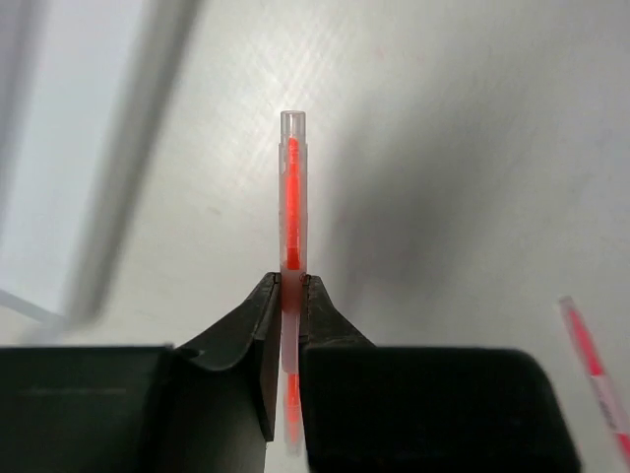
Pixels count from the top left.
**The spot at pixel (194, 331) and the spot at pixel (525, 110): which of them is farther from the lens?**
The spot at pixel (194, 331) is deeper.

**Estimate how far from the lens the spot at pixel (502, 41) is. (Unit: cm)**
Maybe 20 centimetres.

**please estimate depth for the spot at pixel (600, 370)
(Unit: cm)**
Estimated at 24 centimetres.

